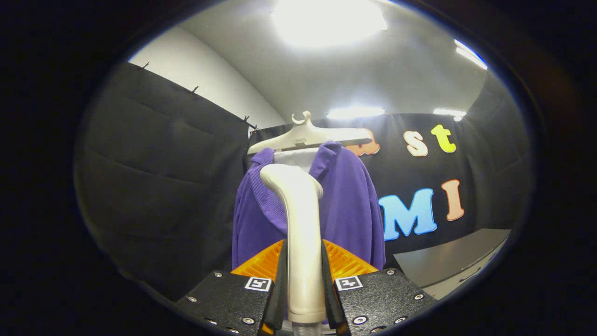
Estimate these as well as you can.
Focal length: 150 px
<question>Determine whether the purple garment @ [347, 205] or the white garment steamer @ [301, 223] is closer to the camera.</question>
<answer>The white garment steamer.</answer>
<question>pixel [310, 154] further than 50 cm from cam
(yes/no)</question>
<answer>No.</answer>
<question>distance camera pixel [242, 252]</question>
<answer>About 12.3 in.</answer>
